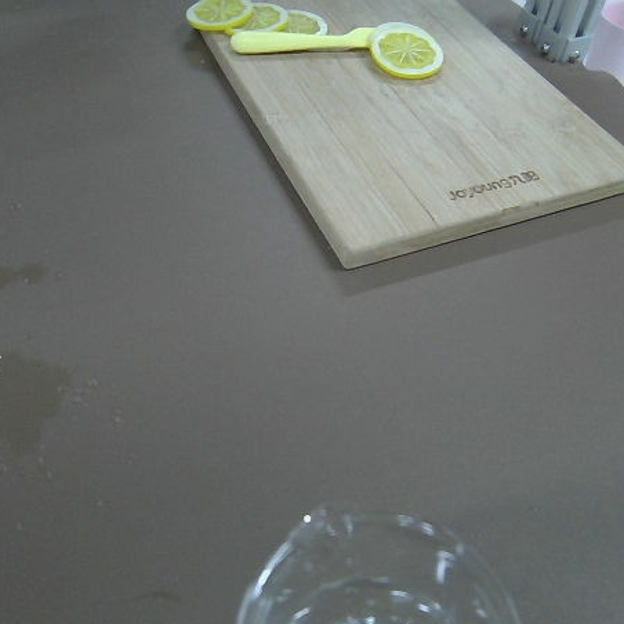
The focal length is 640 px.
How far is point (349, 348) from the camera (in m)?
0.359
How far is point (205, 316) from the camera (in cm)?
36.8
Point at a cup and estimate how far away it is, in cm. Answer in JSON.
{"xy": [361, 587], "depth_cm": 26.5}
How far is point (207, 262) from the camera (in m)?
0.395
